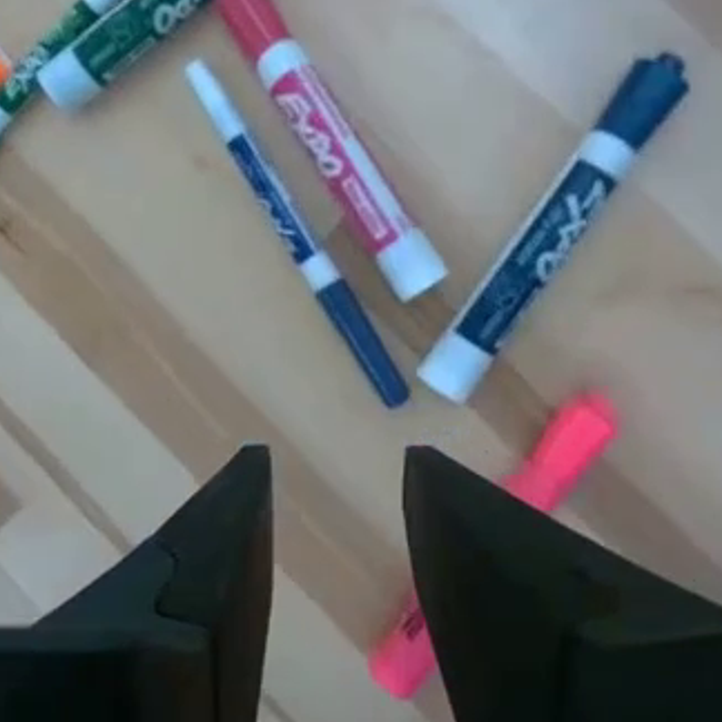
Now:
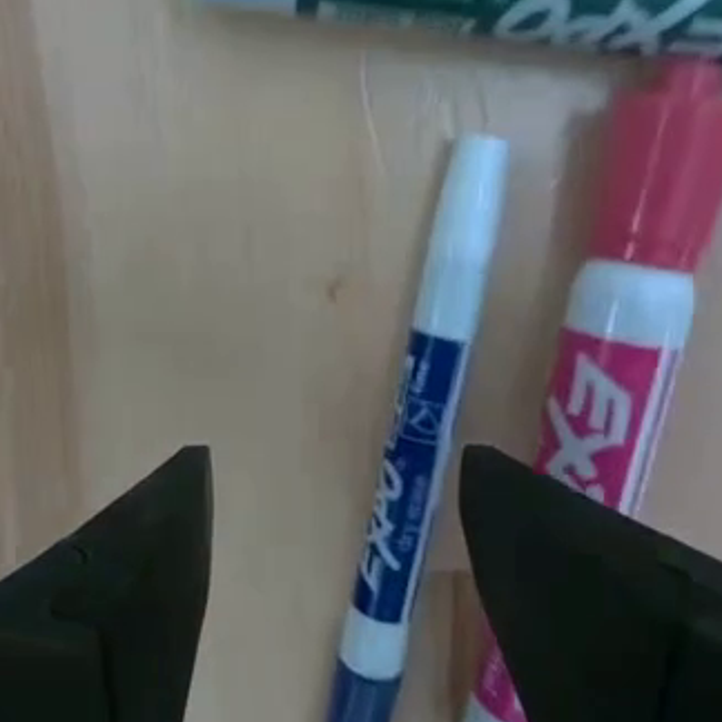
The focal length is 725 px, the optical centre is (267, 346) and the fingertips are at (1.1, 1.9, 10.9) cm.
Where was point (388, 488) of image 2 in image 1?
[266, 207]
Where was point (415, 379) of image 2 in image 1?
[240, 159]
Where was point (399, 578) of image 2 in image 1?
[298, 236]
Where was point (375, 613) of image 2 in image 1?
[304, 258]
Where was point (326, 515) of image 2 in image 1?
[265, 262]
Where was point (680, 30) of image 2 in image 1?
out of view
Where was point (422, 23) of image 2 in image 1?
[138, 53]
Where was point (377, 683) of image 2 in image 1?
[332, 285]
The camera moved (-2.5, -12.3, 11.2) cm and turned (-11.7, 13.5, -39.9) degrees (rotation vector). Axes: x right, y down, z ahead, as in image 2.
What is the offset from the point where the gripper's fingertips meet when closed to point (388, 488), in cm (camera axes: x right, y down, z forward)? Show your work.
In image 1: (266, 207)
Lens distortion: small
Without the rotation = (266, 207) rotated by (11.7, -13.5, 39.9) degrees = (250, 29)
Parallax in y = 29 - 488 = -459 px
Pixels from centre = 29 - 346 = -317 px
Depth = (focal length × move down - pixels from centre × move ahead) / parallax = (725 × (-12.3) - (-317) × 11.2) / (-459) = (-8917.5 - (-3550.4)) / (-459) = -5367.1 / (-459) = 11.7 cm
Right of the camera = (x - centre x) × depth / focal length = (388 - 267) × 11.7 / 725 = 2.0 cm
Down from the camera = (y - centre y) × depth / focal length = (488 - 346) × 11.7 / 725 = 2.3 cm
From the fingertips = (right, down, depth) - fingertips = (2.0, 2.3, 11.7) - (1.1, 1.9, 10.9) = (0.9, 0.4, 0.8) cm
Is that point where the fingertips would close? maybe
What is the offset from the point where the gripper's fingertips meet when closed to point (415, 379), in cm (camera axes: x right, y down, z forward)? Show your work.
In image 1: (240, 159)
Lens distortion: small
Without the rotation = (240, 159) rotated by (11.7, -13.5, 39.9) degrees = (263, -33)
Parallax in y = -33 - 379 = -412 px
Pixels from centre = -33 - 346 = -379 px
Depth = (focal length × move down - pixels from centre × move ahead) / parallax = (725 × (-12.3) - (-379) × 11.2) / (-412) = (-8917.5 - (-4244.8)) / (-412) = -4672.7 / (-412) = 11.3 cm
Right of the camera = (x - centre x) × depth / focal length = (415 - 267) × 11.3 / 725 = 2.3 cm
Down from the camera = (y - centre y) × depth / focal length = (379 - 346) × 11.3 / 725 = 0.5 cm
From the fingertips = (right, down, depth) - fingertips = (2.3, 0.5, 11.3) - (1.1, 1.9, 10.9) = (1.2, -1.4, 0.4) cm
Is that point where the fingertips would close? maybe
